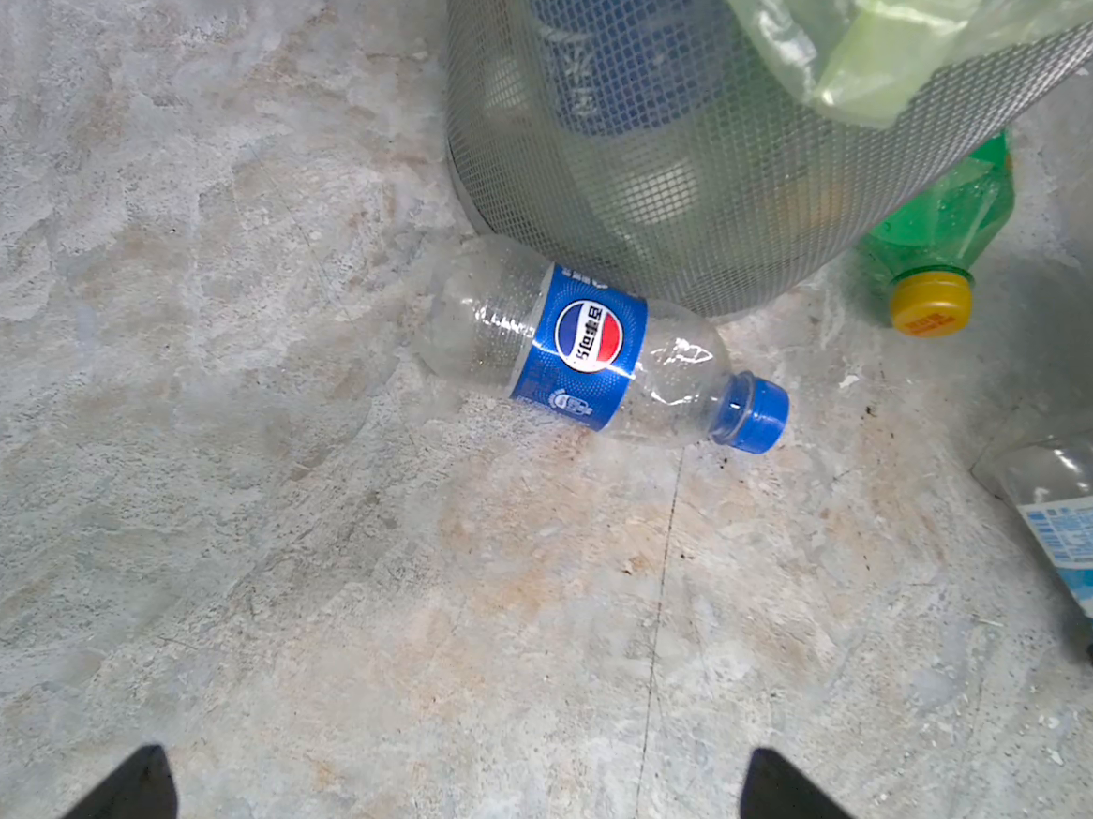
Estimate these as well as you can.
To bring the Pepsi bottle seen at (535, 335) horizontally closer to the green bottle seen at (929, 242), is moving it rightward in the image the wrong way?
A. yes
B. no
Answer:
B
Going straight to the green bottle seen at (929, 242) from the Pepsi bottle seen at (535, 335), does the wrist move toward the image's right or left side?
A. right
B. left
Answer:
A
